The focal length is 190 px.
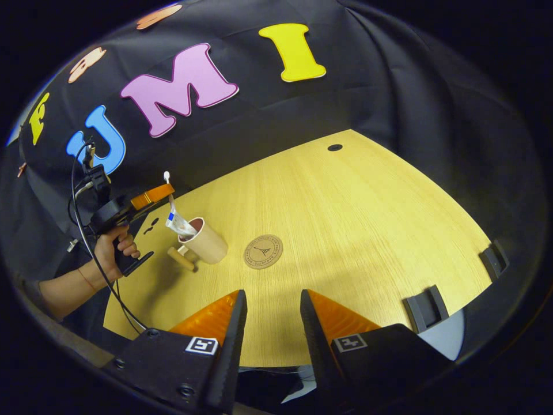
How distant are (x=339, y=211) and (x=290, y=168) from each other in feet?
0.914

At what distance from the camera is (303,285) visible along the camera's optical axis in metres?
0.273

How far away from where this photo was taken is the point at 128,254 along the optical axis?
0.241 m

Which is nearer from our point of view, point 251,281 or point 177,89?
point 251,281

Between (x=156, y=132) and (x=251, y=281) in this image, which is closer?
(x=251, y=281)

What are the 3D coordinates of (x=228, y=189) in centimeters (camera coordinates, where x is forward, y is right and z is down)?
(63.9, -16.8, -7.2)

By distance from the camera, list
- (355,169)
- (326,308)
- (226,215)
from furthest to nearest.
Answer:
(226,215) → (355,169) → (326,308)

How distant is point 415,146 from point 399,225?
1.645ft

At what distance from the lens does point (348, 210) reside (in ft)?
1.187

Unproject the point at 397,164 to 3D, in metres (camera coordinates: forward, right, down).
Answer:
(0.399, 0.319, -0.130)

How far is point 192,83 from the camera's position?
0.430m

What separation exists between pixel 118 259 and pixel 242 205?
0.368 meters

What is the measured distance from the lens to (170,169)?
670mm

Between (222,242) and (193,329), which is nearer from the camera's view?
(193,329)

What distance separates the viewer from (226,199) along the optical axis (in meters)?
0.598

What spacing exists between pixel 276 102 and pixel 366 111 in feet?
1.257

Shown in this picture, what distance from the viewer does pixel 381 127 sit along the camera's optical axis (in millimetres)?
625

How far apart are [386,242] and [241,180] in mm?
536

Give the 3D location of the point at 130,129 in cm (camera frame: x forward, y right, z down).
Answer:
(47.0, -54.2, -34.2)

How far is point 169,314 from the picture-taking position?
0.304 meters

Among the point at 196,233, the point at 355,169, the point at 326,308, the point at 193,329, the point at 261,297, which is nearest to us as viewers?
the point at 193,329

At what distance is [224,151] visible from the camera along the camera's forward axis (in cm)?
67.2

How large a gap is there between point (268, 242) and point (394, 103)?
774 millimetres
